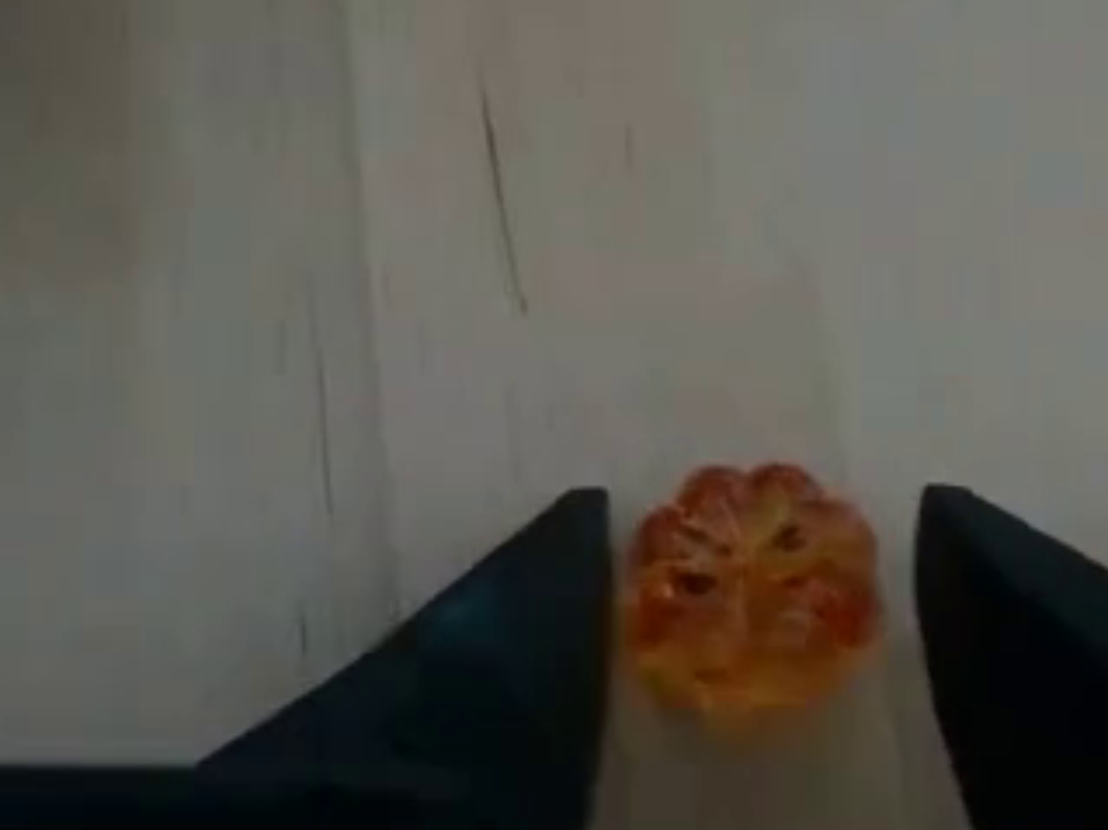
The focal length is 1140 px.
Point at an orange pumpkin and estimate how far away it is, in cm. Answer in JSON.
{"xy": [751, 564], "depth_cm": 9.7}
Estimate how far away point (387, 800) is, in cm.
4.6
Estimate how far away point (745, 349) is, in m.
0.12
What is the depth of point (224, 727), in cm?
9.9
